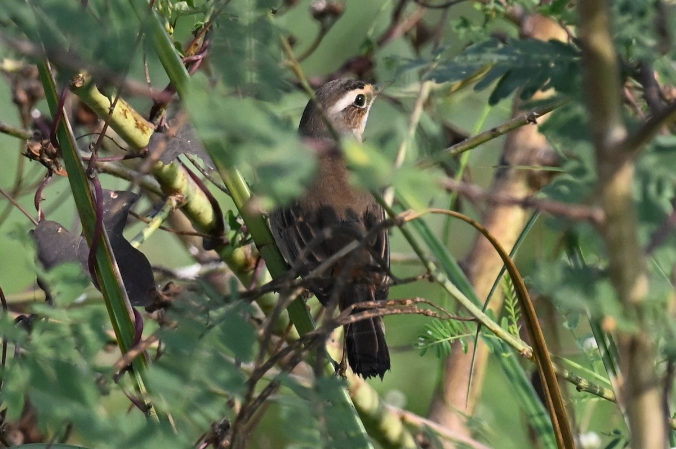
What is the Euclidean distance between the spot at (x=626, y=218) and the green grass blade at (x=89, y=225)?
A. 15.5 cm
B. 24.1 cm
B
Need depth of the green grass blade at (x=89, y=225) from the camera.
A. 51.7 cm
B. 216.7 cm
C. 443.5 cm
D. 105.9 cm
A
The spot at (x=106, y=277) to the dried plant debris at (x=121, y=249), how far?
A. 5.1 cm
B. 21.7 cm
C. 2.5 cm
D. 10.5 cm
A
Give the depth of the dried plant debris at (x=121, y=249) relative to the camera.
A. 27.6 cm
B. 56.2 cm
B
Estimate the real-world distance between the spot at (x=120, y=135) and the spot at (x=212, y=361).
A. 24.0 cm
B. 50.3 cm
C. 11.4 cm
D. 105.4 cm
A
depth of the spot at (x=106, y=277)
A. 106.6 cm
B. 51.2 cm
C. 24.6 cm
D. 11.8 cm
B
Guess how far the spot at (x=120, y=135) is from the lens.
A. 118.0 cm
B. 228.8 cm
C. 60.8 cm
C
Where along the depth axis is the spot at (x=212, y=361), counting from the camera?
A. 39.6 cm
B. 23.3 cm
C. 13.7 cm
A
